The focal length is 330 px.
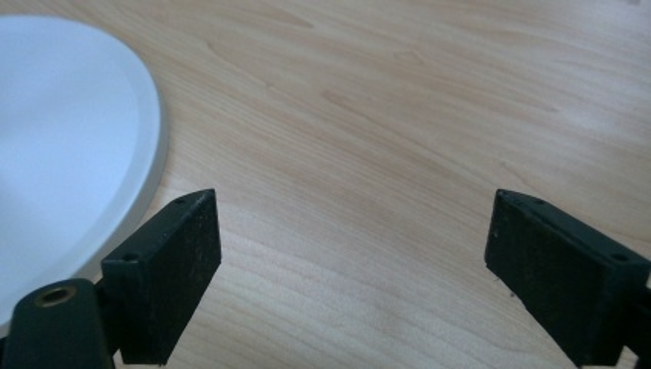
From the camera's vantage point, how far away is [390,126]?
0.676 feet

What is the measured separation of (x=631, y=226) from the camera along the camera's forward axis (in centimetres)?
18.3

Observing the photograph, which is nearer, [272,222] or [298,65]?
[272,222]

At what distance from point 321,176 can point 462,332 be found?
105mm

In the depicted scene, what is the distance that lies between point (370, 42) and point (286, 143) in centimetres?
10.4

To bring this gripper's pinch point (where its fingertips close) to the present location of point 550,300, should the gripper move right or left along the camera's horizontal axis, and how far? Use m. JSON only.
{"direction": "right", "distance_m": 0.043}

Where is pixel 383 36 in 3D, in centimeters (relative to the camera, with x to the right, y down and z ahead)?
(4.2, -10.7, 24.2)

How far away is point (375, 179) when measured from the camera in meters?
0.190

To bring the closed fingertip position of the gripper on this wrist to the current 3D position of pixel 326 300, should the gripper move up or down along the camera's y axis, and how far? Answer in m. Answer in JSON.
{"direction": "down", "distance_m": 0.049}

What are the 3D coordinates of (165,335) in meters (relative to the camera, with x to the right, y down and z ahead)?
(-0.034, 0.032, 0.070)

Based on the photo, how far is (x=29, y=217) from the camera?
0.534 ft

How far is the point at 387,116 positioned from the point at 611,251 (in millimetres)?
156

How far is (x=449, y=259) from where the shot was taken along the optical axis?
171mm

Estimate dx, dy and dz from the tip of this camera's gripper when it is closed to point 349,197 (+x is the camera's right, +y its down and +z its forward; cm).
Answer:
(0.5, 0.1, 7.2)

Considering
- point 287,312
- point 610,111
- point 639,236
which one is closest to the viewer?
point 287,312

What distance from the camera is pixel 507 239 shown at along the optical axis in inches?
3.51

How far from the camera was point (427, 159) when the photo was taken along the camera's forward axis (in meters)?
0.197

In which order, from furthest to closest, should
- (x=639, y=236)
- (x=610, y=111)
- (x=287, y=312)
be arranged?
(x=610, y=111) > (x=639, y=236) > (x=287, y=312)

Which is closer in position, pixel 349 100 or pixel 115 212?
pixel 115 212

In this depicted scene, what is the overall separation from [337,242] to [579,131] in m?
0.172

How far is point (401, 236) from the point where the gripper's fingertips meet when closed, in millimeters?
73

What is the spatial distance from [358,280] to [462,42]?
189mm

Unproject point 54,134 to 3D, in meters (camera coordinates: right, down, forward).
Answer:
(-0.150, -0.027, 0.183)

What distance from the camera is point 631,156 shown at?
0.204 m

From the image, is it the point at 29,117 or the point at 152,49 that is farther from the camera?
the point at 152,49

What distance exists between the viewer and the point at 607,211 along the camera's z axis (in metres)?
0.186
